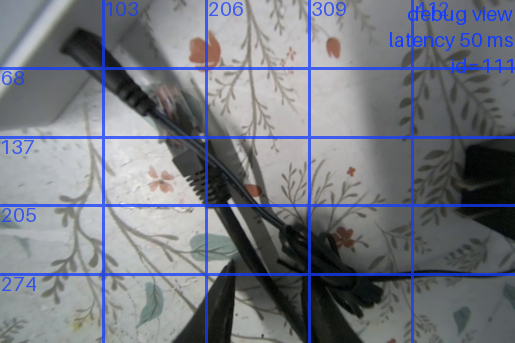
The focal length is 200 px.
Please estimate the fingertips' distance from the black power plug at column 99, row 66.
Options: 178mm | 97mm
97mm
